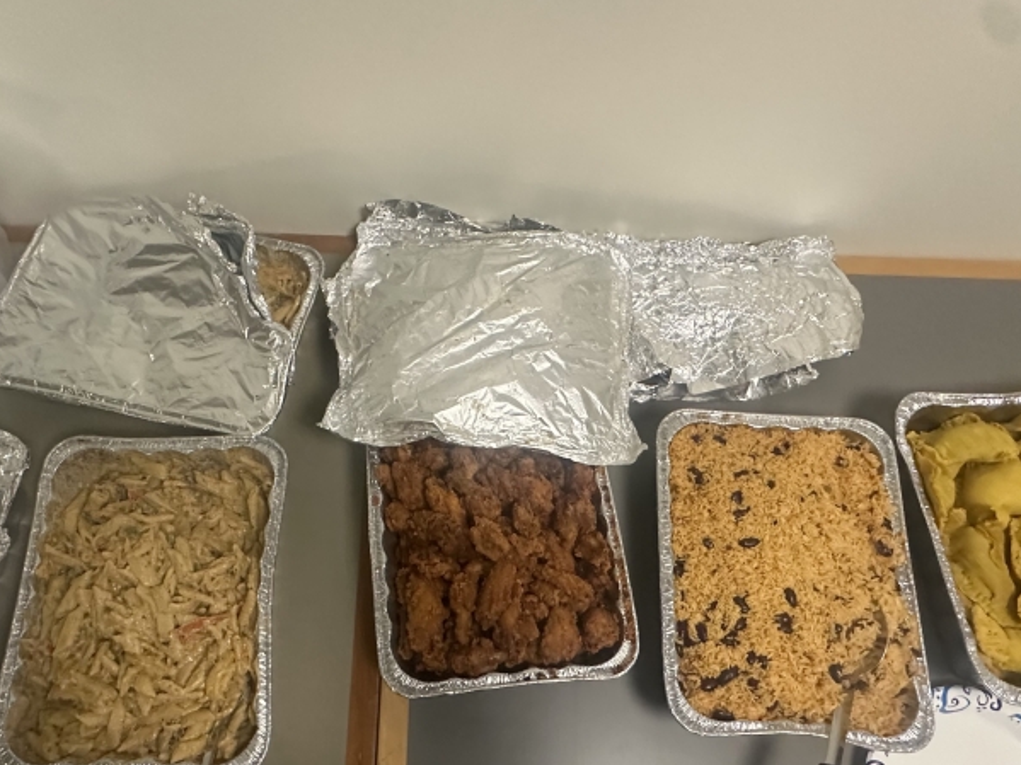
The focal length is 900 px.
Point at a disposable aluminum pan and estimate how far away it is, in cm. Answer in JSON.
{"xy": [902, 580], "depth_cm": 84.9}
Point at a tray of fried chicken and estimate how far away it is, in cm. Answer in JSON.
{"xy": [495, 569], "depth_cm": 81.6}
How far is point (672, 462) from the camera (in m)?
0.887
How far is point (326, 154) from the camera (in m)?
0.926
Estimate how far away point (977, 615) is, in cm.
83.1
